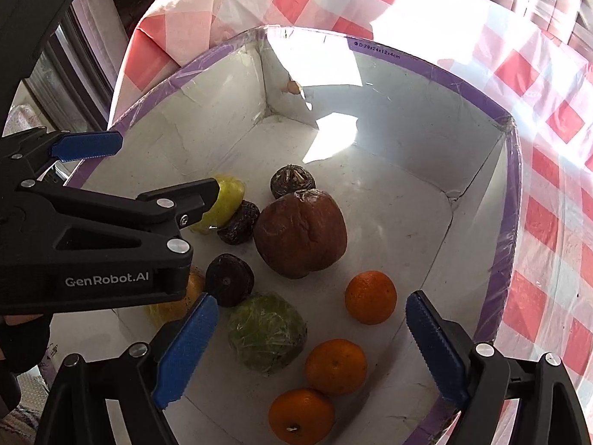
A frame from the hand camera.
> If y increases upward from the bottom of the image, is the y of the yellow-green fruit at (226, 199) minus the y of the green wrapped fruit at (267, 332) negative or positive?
positive
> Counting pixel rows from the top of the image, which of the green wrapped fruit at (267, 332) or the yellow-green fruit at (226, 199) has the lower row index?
the yellow-green fruit
